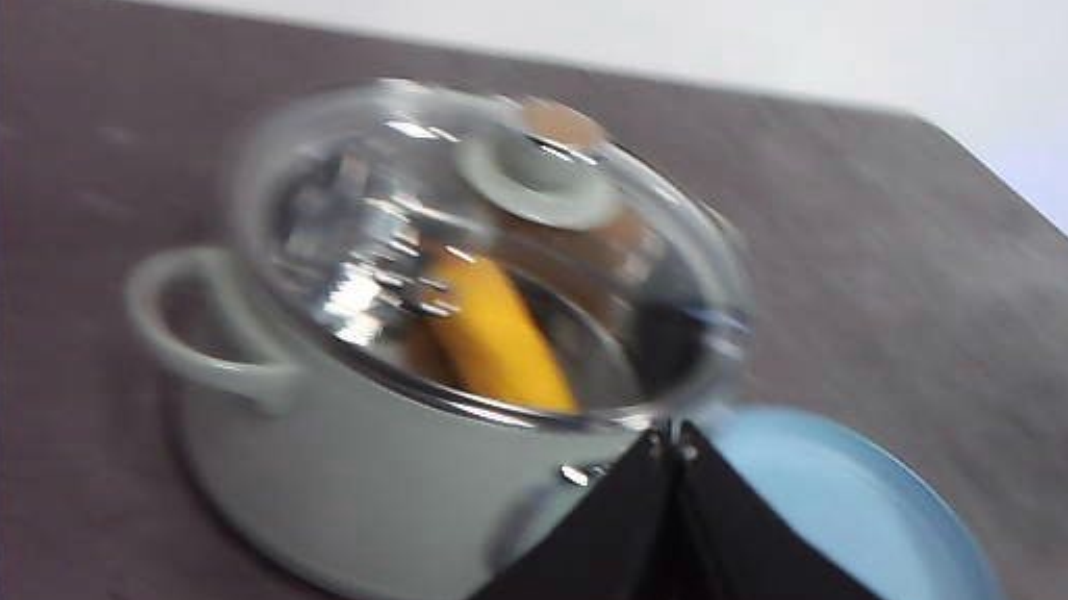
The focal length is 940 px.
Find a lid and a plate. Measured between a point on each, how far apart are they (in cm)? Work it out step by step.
Lid: at (459, 251), depth ~ 50.0 cm
Plate: at (852, 501), depth ~ 57.1 cm
Offset in the image plane ~ 26.8 cm
Depth offset = 57.1 - 50.0 = 7.1 cm
Straight-line distance = sqrt(offset in the image plane**2 + depth offset**2) = sqrt(26.8**2 + 7.1**2) = 27.7 cm
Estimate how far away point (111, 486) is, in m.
0.404
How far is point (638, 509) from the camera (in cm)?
10.3
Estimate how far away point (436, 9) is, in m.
0.883
